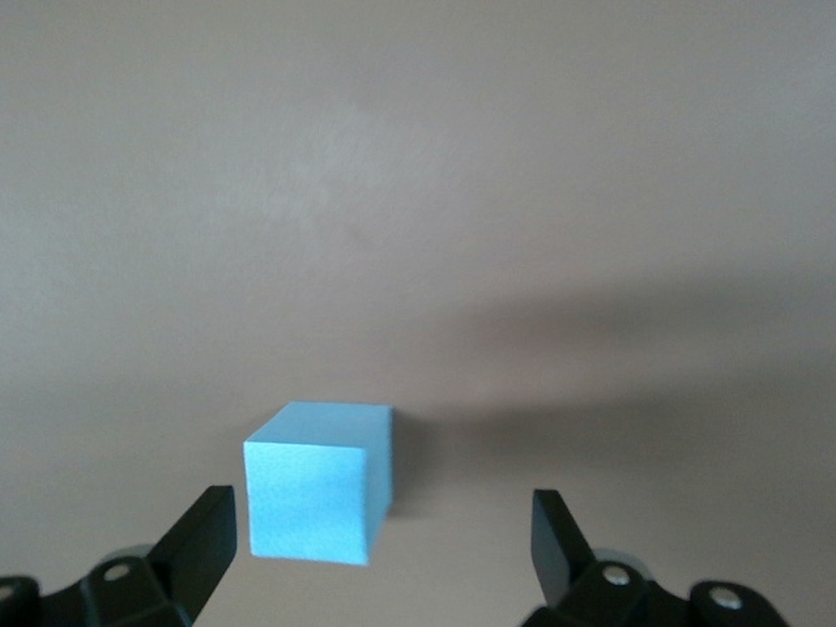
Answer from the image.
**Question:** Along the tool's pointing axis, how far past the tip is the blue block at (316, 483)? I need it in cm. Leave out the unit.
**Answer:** 5.9

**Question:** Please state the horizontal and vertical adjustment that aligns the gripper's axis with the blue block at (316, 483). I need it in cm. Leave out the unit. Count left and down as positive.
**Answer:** 3.5, 2.2

